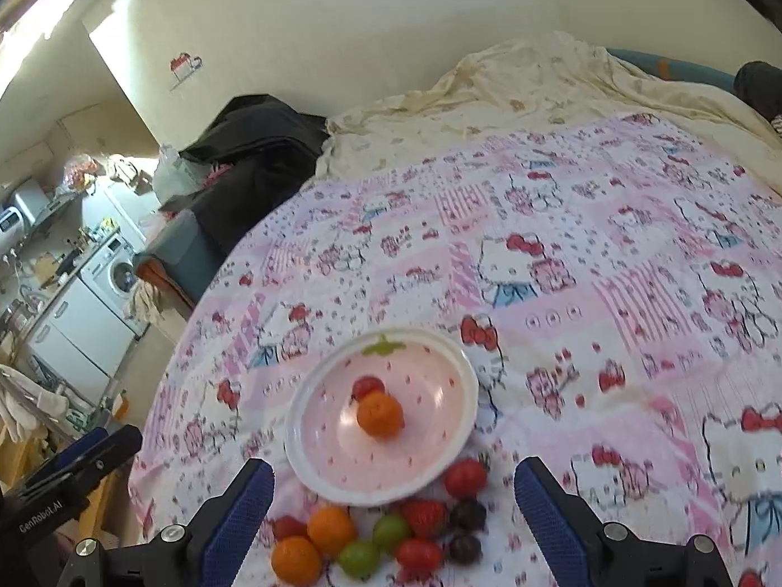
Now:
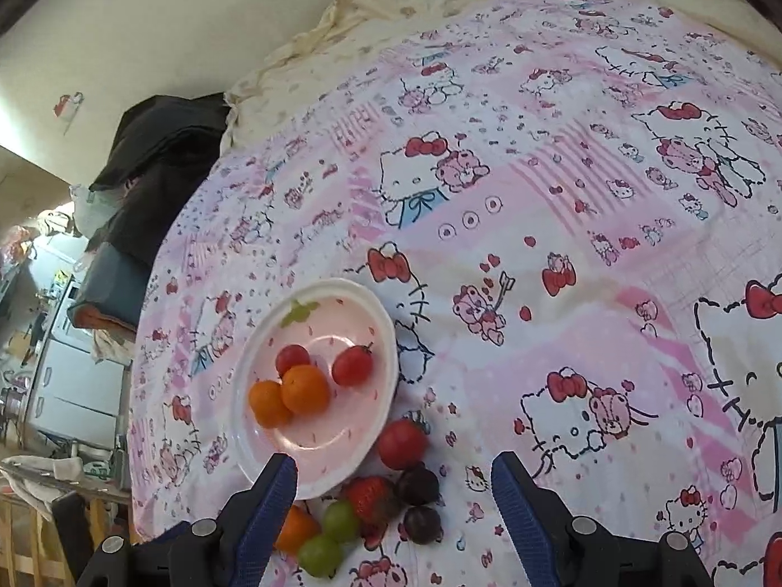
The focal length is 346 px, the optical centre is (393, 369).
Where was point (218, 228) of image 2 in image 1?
[305, 245]
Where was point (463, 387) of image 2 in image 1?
[526, 444]
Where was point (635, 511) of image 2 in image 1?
hidden
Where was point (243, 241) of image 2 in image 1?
[332, 266]
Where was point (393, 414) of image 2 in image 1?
[463, 452]
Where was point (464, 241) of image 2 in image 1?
[546, 333]
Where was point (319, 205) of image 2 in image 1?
[416, 261]
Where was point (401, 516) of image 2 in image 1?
[447, 537]
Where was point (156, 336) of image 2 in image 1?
[216, 318]
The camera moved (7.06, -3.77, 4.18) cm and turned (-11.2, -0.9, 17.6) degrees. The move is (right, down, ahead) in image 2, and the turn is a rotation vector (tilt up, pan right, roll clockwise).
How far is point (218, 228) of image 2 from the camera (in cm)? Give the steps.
Match in image 1: (305, 245)
Lens distortion: too large to triangulate
Depth by eye: about 51.5 cm
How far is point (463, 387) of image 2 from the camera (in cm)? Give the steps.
Match in image 1: (526, 444)
Lens distortion: too large to triangulate
Depth by eye: about 21.9 cm
